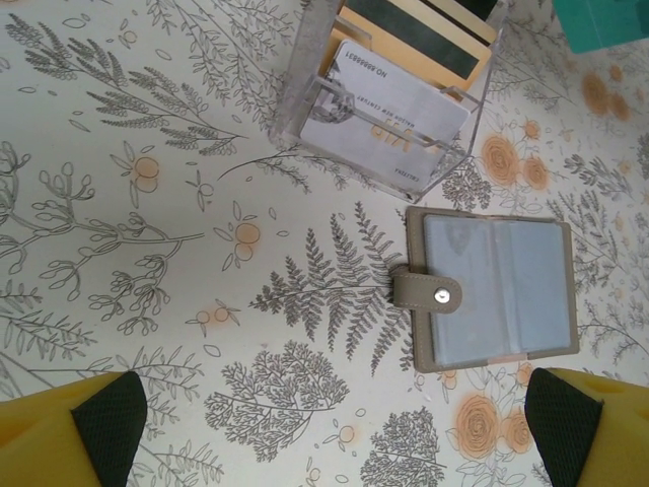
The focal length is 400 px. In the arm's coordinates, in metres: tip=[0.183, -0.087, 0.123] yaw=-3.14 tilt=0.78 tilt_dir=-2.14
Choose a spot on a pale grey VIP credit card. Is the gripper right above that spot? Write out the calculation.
Pale grey VIP credit card: pixel (388, 93)
Spot straight below the gripper: (225, 353)
Error right in the picture ≈ 0.073 m
Error up in the picture ≈ 0.136 m
Picture right, in the arm's axes = (cos(yaw), sin(yaw)) = (cos(-3.14), sin(-3.14)) = (-1.000, -0.002)
Picture up, in the arm's axes = (-sin(yaw), cos(yaw)) = (0.002, -1.000)
Move = error right · picture right + error up · picture up = 0.073 · (-1.000, -0.002) + 0.136 · (0.002, -1.000) = (-0.073, -0.136) m
Goal = tip + move = (0.183, -0.087) + (-0.073, -0.136) = (0.110, -0.223) m
Length of the move = √((-0.073)² + (-0.136)²) = 0.154 m
Lined up (within 0.02 m)? 0.154 ≥ 0.02, so no
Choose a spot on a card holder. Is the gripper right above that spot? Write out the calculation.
Card holder: pixel (488, 288)
Spot straight below the gripper: (225, 353)
Error right in the picture ≈ 0.173 m
Error up in the picture ≈ 0.035 m
Picture right, in the arm's axes = (cos(yaw), sin(yaw)) = (cos(-3.14), sin(-3.14)) = (-1.000, -0.002)
Picture up, in the arm's axes = (-sin(yaw), cos(yaw)) = (0.002, -1.000)
Move = error right · picture right + error up · picture up = 0.173 · (-1.000, -0.002) + 0.035 · (0.002, -1.000) = (-0.173, -0.035) m
Goal = tip + move = (0.183, -0.087) + (-0.173, -0.035) = (0.010, -0.122) m
Length of the move = √((-0.173)² + (-0.035)²) = 0.177 m
Lined up (within 0.02 m)? 0.177 ≥ 0.02, so no
